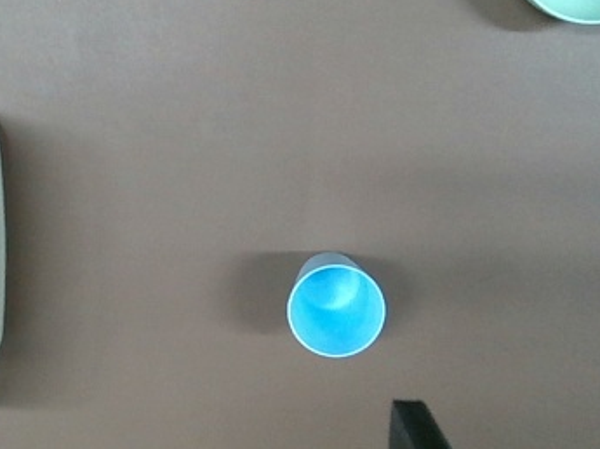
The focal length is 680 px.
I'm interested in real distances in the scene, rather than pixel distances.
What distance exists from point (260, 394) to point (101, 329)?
6.34 inches

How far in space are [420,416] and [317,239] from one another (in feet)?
1.554

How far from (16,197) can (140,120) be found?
135 mm

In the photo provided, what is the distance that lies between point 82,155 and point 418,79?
30.5cm

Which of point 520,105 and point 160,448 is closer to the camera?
point 520,105

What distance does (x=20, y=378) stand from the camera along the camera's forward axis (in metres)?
0.630

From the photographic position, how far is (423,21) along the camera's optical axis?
0.583 metres

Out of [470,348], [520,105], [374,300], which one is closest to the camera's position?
[374,300]

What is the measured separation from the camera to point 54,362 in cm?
62.9

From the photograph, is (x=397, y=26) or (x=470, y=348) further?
(x=470, y=348)

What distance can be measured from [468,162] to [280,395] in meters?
0.276

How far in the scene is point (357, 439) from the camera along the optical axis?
66.2 centimetres

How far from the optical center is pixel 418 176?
2.006 ft

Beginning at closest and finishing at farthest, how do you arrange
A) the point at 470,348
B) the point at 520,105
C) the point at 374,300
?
1. the point at 374,300
2. the point at 520,105
3. the point at 470,348

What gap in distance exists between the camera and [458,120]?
603 mm

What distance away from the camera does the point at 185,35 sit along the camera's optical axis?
0.572 meters

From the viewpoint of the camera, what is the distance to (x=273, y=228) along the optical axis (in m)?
0.614

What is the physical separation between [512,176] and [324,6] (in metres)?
0.224

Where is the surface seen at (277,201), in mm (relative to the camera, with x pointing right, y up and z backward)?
(-21, 22, -609)

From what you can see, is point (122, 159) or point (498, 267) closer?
point (122, 159)

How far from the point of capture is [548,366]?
65.6cm

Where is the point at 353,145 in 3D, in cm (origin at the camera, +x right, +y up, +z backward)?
(4.7, 7.1, -60.2)

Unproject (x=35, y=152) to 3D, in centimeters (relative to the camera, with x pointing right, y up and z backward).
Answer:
(-23.8, 6.5, -58.5)
